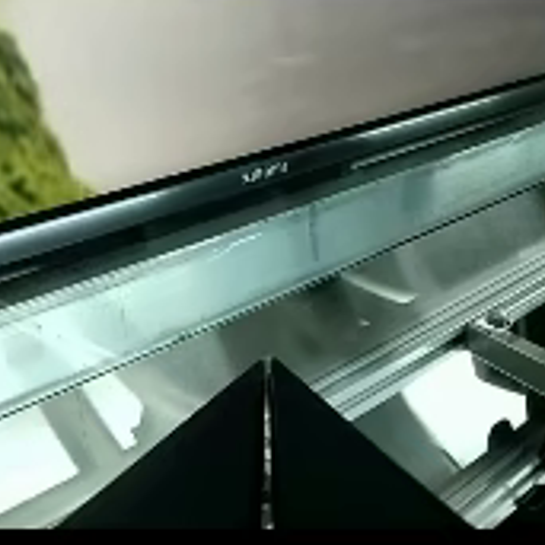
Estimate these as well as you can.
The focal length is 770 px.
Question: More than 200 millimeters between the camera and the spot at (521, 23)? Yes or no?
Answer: yes

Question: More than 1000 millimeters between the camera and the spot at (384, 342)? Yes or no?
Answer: no

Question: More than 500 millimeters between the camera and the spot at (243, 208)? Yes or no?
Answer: no

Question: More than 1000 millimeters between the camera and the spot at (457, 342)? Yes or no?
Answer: no

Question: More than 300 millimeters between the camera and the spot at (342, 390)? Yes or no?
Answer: yes

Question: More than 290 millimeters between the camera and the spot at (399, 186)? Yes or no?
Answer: yes

